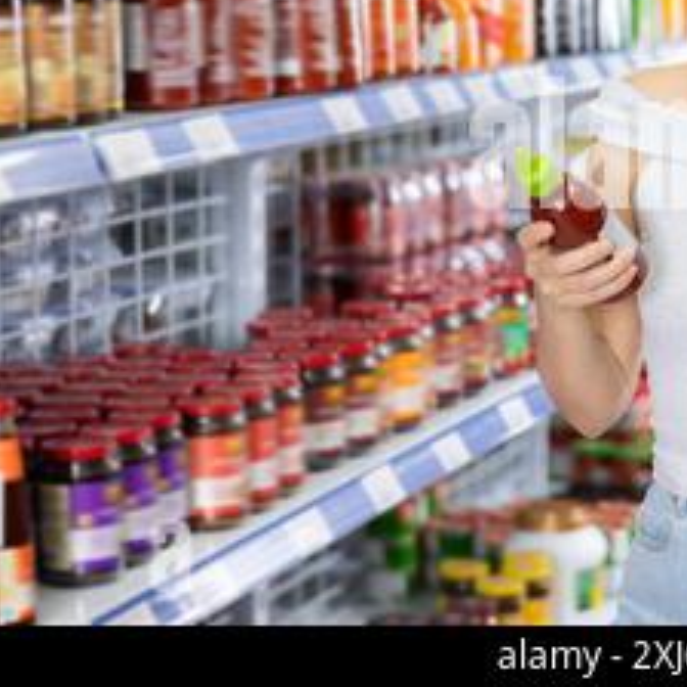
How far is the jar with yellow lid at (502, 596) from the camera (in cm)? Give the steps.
Opposite edges: (502, 573), (502, 625)
Real size: about 9.7 cm
Size in the image = 625 - 573 = 52 px
Focal length: about 2190 px
Depth = focal length * real size / size in the image = 2190 * 9.7 / 52 = 408.5 cm
